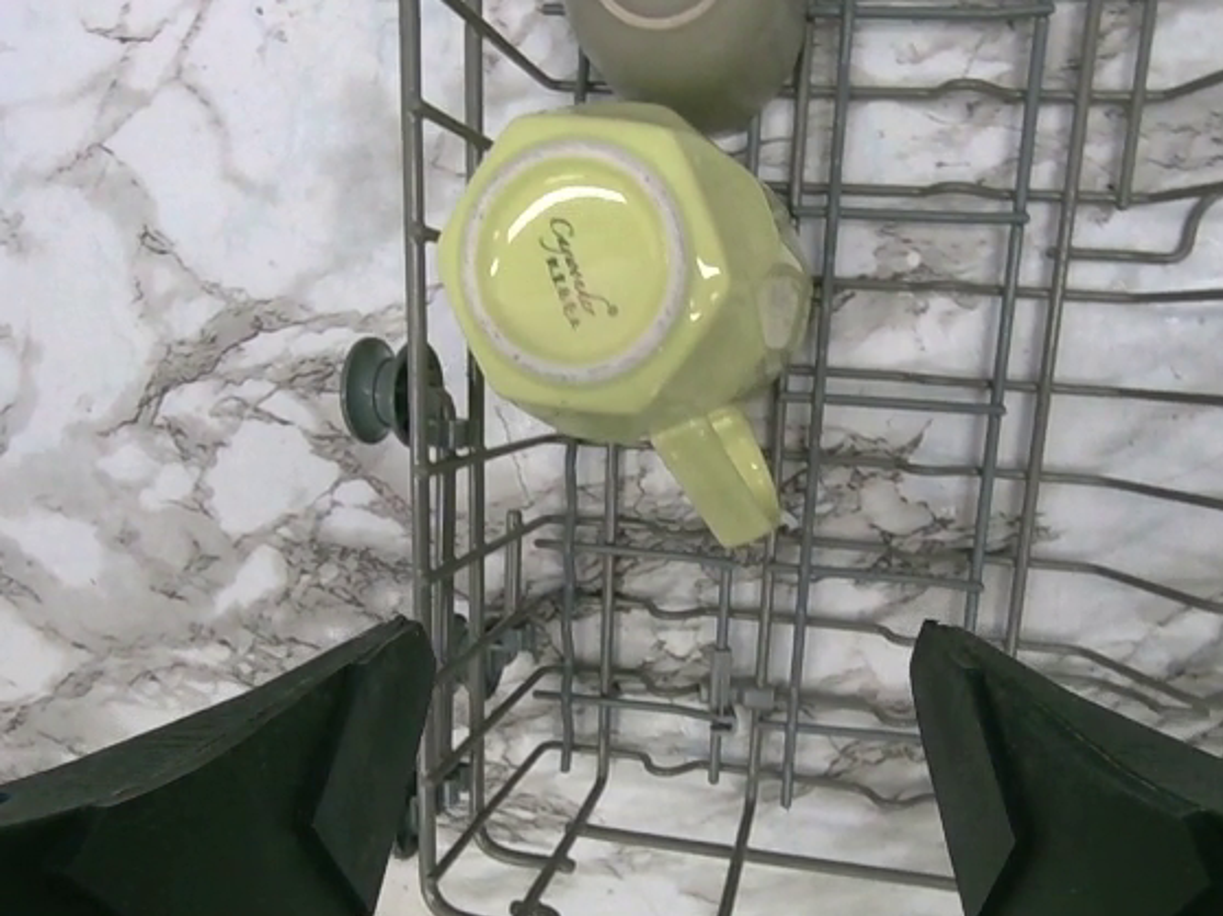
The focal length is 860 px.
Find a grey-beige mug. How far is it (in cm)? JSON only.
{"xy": [713, 60], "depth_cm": 21.6}
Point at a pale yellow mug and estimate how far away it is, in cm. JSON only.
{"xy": [630, 285], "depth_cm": 17.3}
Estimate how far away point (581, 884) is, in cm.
35.0
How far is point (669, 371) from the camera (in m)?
0.176
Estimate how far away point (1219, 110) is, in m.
0.255
